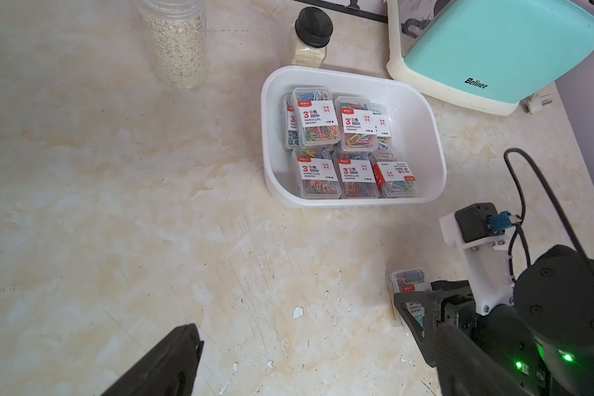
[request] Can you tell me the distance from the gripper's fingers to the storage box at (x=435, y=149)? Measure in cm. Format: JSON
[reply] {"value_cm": 35.0}
